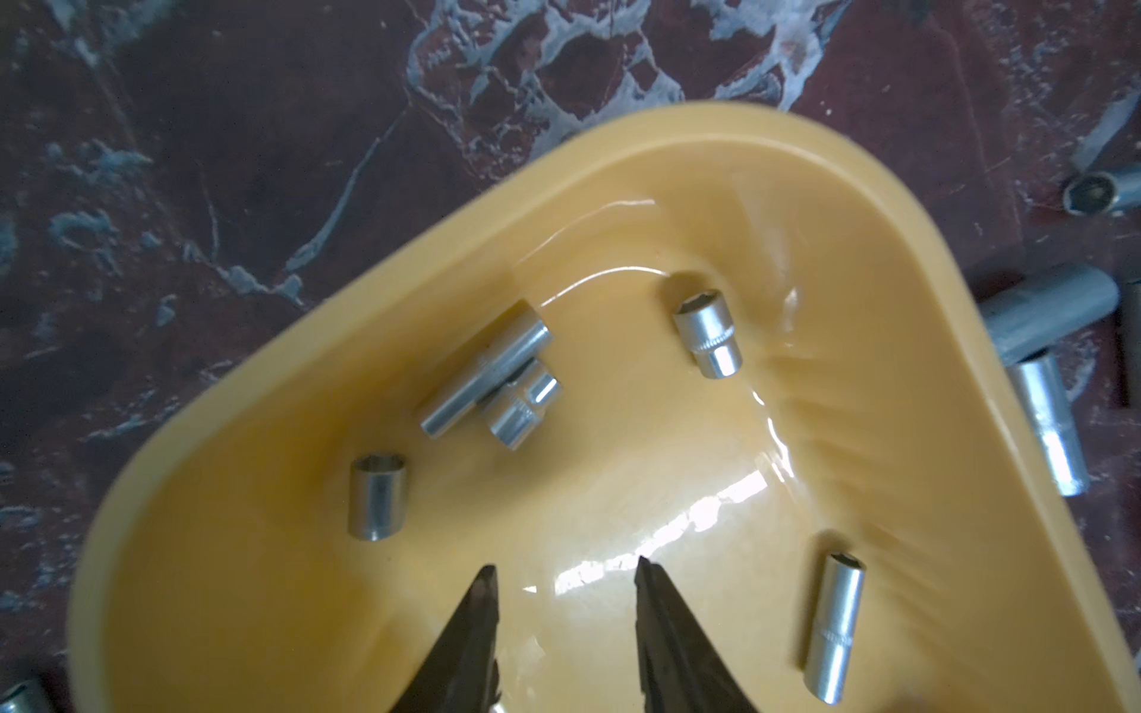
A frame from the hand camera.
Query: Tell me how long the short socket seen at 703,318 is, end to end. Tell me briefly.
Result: Around 2.5 cm, longest side.
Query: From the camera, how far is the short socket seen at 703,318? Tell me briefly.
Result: 11.7 cm from the camera.
